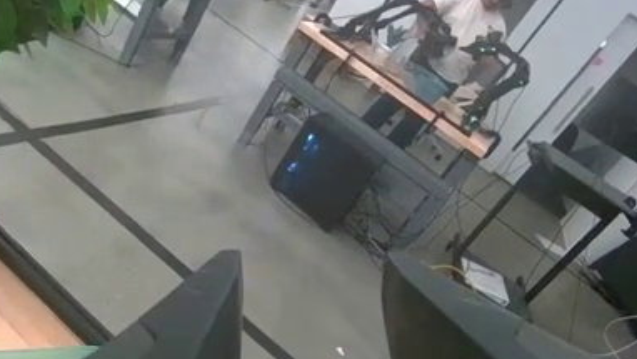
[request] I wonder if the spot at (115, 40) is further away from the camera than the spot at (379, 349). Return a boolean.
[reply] true
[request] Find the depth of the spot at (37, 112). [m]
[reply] about 2.61 metres
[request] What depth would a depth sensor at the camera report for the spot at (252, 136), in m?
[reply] about 3.73 metres
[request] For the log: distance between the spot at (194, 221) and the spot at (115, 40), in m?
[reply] about 1.93 metres
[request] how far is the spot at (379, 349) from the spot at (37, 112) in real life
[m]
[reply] about 2.03 metres
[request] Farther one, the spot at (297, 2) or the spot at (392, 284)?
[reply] the spot at (297, 2)
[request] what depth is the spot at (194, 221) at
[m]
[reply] about 2.61 metres
